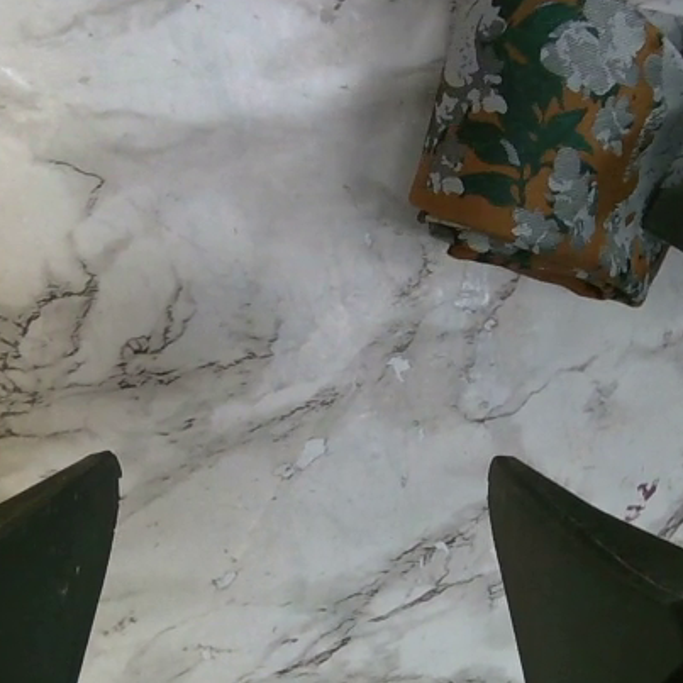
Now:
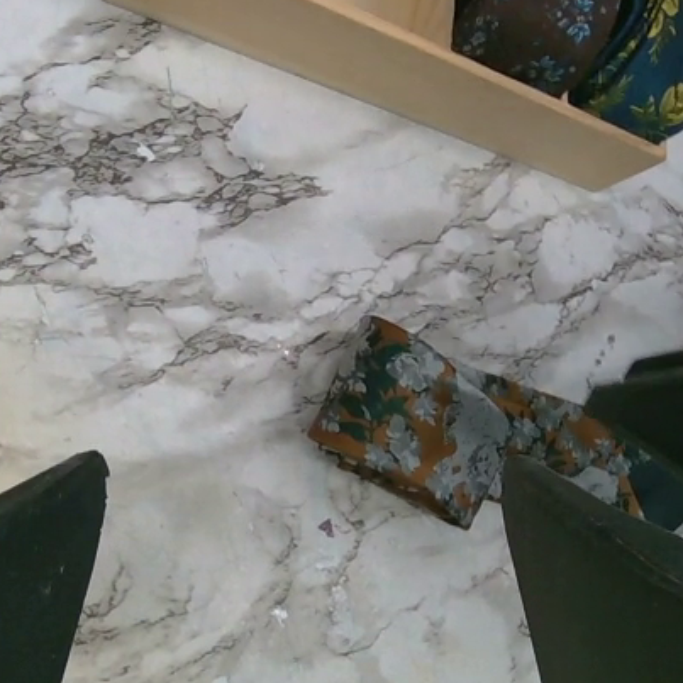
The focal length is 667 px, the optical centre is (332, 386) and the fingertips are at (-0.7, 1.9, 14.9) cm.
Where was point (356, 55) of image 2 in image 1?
out of view
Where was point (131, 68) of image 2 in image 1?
out of view
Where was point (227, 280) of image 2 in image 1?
out of view
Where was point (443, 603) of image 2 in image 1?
[619, 364]
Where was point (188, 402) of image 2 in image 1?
[279, 27]
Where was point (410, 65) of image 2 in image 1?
out of view
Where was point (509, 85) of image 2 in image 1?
out of view
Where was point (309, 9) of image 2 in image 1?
out of view
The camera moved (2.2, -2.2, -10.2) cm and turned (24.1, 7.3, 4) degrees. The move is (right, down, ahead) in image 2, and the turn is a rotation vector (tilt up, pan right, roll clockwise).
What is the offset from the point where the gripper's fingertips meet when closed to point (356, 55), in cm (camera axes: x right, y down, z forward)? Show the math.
Match in image 1: out of view, so can't triangulate
Depth by eye ≈ 32.2 cm
Right of the camera = (x - centre x) × depth / focal length = (356 - 332) × 32.2 / 667 = 1.2 cm
Down from the camera = (y - centre y) × depth / focal length = (55 - 386) × 32.2 / 667 = -16.0 cm
Offset = (right, down, depth) - fingertips = (1.2, -16.0, 32.2) - (-0.7, 1.9, 14.9) = (1.9, -17.9, 17.3) cm
Is that point where the fingertips would close? no
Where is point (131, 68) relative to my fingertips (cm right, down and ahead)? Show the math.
Match in image 1: out of view, so can't triangulate
Depth by eye ≈ 30.5 cm
Right of the camera ≈ -9.3 cm
Down from the camera ≈ -14.7 cm
Offset = (right, down, depth) - fingertips = (-9.3, -14.7, 30.5) - (-0.7, 1.9, 14.9) = (-8.6, -16.6, 15.6) cm
Is that point where the fingertips would close? no
